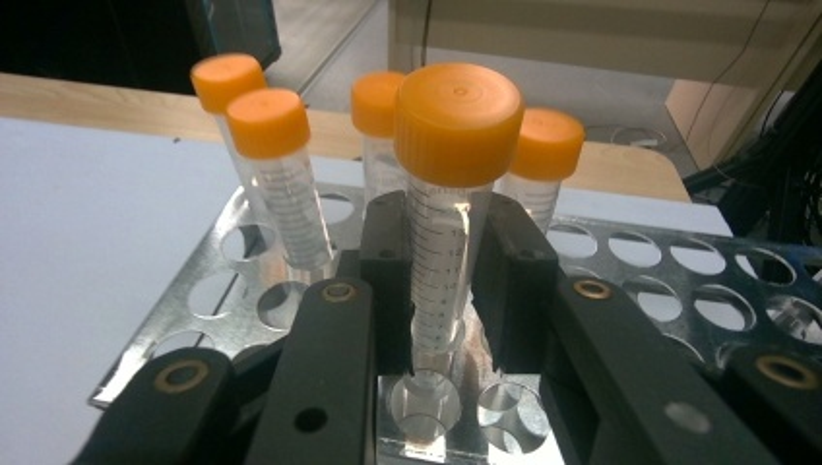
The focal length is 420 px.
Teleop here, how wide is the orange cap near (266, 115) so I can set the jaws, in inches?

approx. 0.8 in

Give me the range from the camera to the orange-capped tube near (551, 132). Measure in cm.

approx. 10.5 cm

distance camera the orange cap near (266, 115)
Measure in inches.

approx. 4.2 in

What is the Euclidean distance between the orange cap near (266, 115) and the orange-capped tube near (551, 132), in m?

approx. 0.072 m

